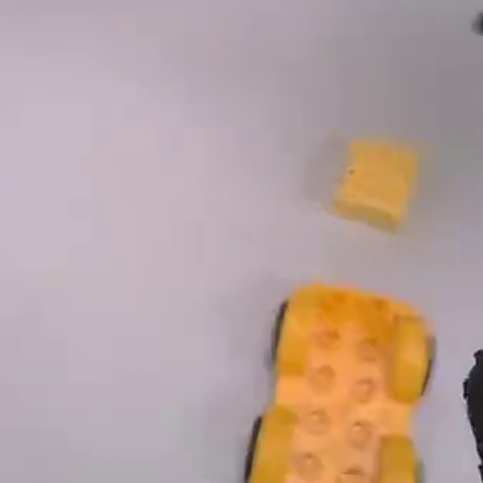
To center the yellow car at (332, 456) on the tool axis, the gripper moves 4.8 cm right and 10.2 cm down.
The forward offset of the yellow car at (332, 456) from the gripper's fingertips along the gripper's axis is 6.5 cm.
